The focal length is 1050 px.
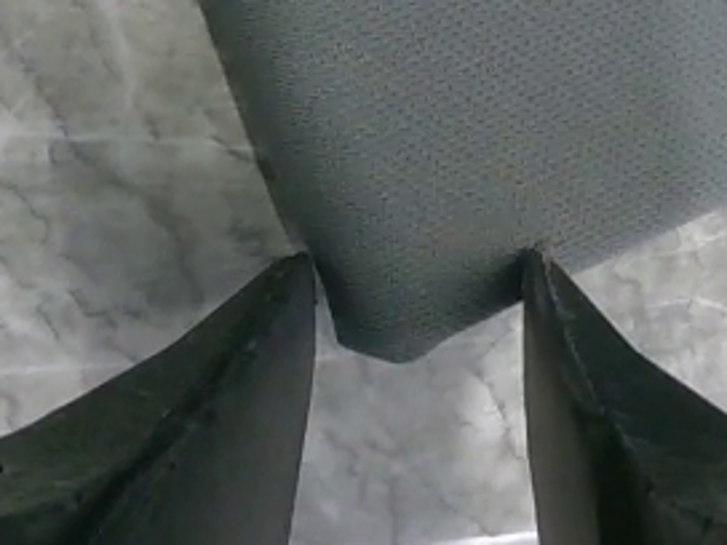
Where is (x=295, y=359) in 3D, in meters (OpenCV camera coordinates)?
(-0.008, 0.011, 0.137)

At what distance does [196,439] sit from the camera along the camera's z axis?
0.090 meters

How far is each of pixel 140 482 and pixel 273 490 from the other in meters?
0.047

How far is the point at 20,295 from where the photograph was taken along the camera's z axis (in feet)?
0.476

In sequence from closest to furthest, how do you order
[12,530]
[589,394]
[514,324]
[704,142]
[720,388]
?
[12,530] → [589,394] → [704,142] → [514,324] → [720,388]

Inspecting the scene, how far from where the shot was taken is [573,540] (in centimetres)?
9.1

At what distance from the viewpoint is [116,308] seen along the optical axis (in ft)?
0.494

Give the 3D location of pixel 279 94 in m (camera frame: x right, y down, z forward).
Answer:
(-0.011, -0.023, 0.135)

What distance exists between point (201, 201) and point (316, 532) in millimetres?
65

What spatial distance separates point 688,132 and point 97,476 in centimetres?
10.5

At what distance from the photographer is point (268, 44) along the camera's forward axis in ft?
0.428

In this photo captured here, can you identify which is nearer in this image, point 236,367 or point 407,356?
point 236,367

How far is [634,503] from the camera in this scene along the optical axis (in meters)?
0.070

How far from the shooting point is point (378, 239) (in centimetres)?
14.5

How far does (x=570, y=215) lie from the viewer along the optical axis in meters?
0.151

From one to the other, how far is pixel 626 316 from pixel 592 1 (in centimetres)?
6.5

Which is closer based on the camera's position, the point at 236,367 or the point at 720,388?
the point at 236,367

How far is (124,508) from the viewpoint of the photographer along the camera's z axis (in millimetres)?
72

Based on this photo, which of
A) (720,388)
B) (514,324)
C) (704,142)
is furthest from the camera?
(720,388)

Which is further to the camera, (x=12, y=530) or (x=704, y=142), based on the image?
(x=704, y=142)

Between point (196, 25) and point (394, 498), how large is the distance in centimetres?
8.9

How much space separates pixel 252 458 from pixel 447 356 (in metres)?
0.066

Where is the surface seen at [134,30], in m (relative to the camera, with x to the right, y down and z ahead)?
(-0.029, -0.031, 0.133)
